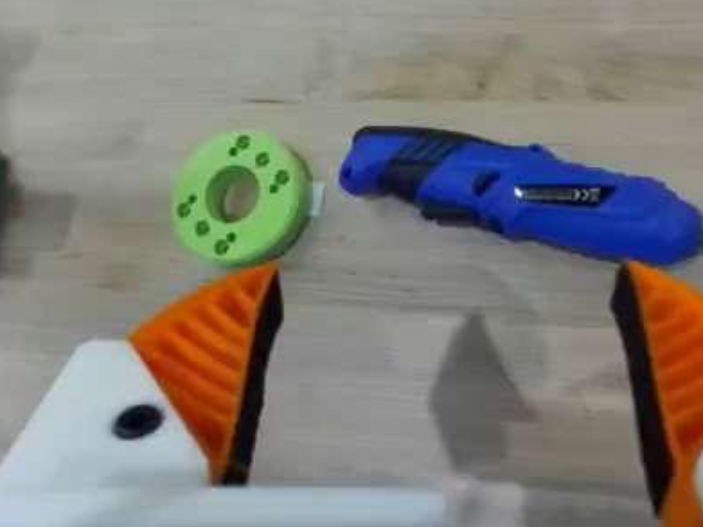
Estimate how far from the lens the surface at (187, 11) is.
[a] 8.1 inches
[b] 12.5 inches
[c] 19.4 inches
[c] 19.4 inches
Could you work out the distance between the surface at (47, 178) and the surface at (380, 432)?
[a] 6.1 inches
[b] 12.1 inches
[b] 12.1 inches
checking depth order, the surface at (322, 317) or the surface at (567, 430) nearer the camera?
[a] the surface at (322, 317)
[b] the surface at (567, 430)
[b] the surface at (567, 430)
The surface at (457, 500) — depth?
[a] 21.8 inches
[b] 49.3 inches
[c] 32.8 inches
[d] 14.5 inches
[d] 14.5 inches
Estimate the distance from the camera to the surface at (47, 178).
[a] 11.6 inches
[b] 34.1 inches
[c] 19.9 inches
[d] 6.7 inches
[c] 19.9 inches
